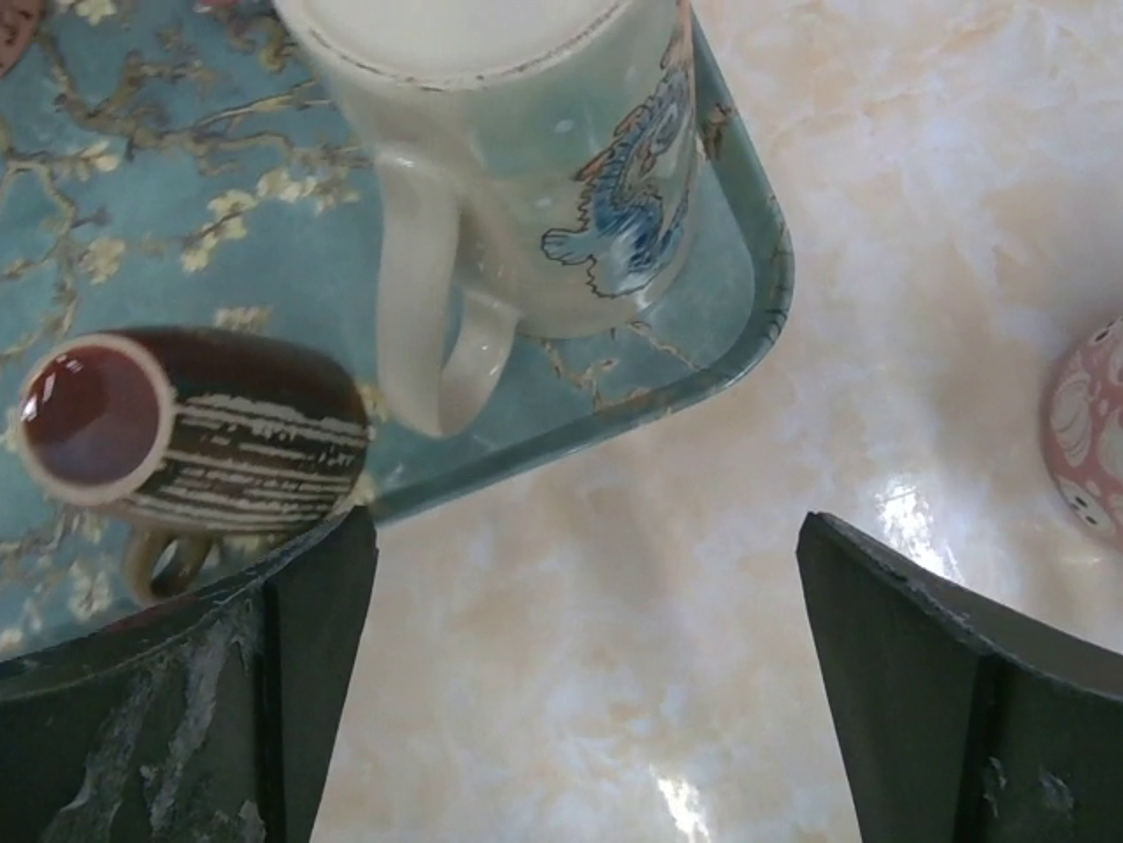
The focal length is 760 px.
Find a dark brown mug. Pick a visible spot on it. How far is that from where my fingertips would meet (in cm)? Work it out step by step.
Where the fingertips would meet: at (587, 531), depth ≈ 14.9 cm
Dark brown mug: at (190, 429), depth ≈ 18.3 cm
Ahead = object depth - fingertip depth = 18.3 - 14.9 = 3.4 cm
Right of the fingertips ≈ -9.7 cm
Down from the fingertips ≈ -2.0 cm
Straight-line distance = sqrt(ahead^2 + right^2 + down^2) = sqrt(3.4^2 + (-9.7)^2 + (-2.0)^2) = 10.5 cm
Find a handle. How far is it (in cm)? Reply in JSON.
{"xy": [407, 343], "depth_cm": 18.2}
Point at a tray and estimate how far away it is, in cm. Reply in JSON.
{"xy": [139, 188], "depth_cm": 27.9}
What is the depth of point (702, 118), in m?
0.261
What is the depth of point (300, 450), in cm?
22.3
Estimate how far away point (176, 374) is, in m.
0.183
